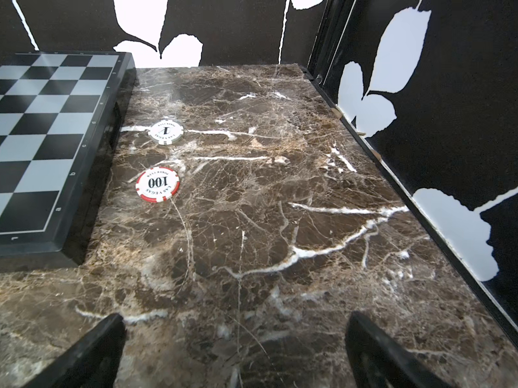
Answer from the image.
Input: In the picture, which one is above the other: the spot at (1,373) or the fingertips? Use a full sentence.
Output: The fingertips appear above the spot at (1,373) in the picture.
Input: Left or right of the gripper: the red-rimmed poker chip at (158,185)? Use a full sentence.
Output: From the hand's current position, the red-rimmed poker chip at (158,185) is to the left.
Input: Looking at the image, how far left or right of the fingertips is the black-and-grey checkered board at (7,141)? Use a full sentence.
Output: The arm's lateral step to align the jaws with the black-and-grey checkered board at (7,141) is 18.9 cm left.
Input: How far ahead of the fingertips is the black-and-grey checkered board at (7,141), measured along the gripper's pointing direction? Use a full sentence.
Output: Looking down the gripper's axis, the fingertips are behind the black-and-grey checkered board at (7,141) by 11.9 cm.
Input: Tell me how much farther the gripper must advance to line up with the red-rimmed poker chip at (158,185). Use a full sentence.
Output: The gripper's remaining advance to be level with the red-rimmed poker chip at (158,185) is 12.4 cm.
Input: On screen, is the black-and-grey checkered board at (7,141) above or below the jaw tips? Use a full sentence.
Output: In the image, the black-and-grey checkered board at (7,141) is above the jaw tips.
